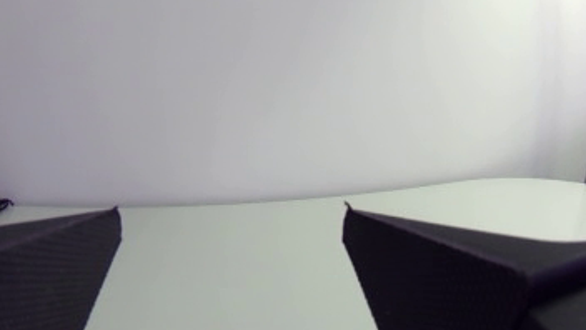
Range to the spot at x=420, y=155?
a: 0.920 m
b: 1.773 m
a
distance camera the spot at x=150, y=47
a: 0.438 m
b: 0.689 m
b
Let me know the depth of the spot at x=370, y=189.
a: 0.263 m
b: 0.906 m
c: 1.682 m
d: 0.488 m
b
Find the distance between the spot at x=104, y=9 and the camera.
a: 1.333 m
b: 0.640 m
b
